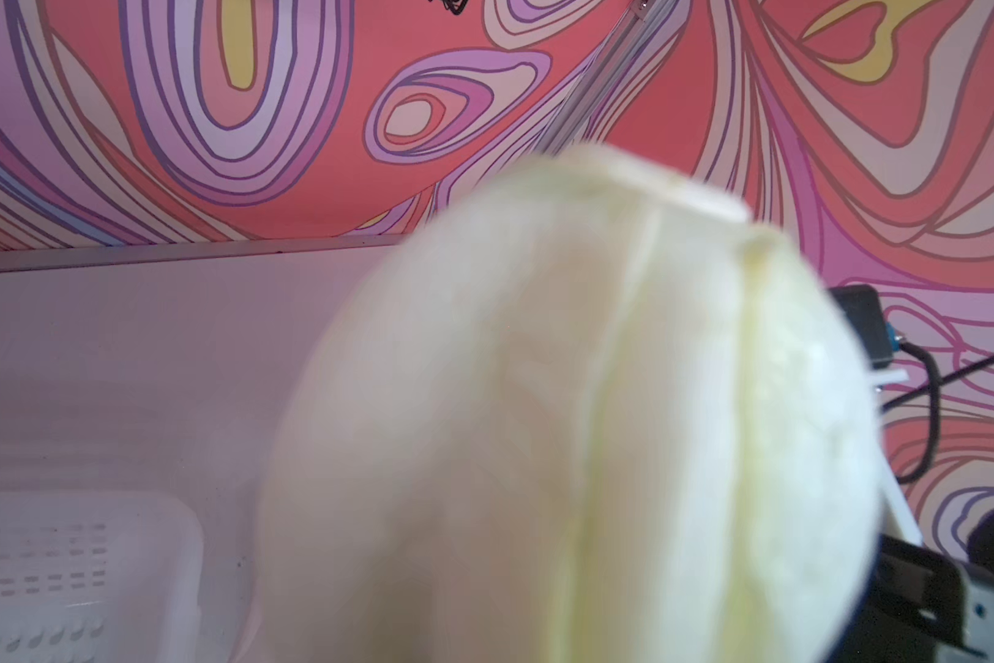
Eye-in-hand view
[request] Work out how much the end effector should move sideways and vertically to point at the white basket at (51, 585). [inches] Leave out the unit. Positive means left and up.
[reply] (+11.2, -7.1)
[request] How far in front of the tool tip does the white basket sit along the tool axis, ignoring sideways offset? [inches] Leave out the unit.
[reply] 4.1
